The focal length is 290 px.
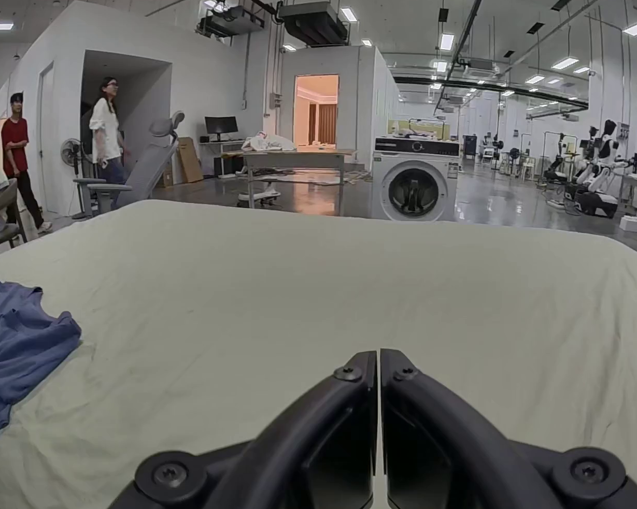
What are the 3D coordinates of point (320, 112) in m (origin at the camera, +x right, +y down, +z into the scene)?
(-0.063, -3.591, 6.937)

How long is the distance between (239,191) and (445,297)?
4.676m

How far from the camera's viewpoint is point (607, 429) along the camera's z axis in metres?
0.170

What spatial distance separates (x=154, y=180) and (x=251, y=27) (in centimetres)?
596.9

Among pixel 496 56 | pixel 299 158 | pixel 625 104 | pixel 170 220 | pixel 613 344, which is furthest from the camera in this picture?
pixel 496 56

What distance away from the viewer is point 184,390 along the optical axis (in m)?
0.314

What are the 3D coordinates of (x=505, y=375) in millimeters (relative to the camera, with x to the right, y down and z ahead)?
(219, 156, 293)

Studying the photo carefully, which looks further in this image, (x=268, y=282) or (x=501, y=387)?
(x=268, y=282)

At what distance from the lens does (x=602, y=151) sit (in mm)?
2767

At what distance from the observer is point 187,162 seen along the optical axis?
5343mm

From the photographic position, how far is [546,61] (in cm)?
494.4

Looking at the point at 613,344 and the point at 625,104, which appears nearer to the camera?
the point at 613,344

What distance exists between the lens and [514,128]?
5776 millimetres

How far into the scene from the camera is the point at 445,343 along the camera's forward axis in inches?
14.50

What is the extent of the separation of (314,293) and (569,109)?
8.673 metres

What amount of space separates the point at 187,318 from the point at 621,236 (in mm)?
4195

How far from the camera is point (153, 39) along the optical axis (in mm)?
3851

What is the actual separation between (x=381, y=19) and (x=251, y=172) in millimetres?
7484

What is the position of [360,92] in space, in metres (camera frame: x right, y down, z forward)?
(0.843, -3.726, 6.079)

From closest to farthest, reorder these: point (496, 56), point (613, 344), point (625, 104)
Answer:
point (613, 344), point (625, 104), point (496, 56)

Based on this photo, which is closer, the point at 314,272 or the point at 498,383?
the point at 498,383

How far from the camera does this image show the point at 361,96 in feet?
20.005

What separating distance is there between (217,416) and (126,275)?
1.480 ft
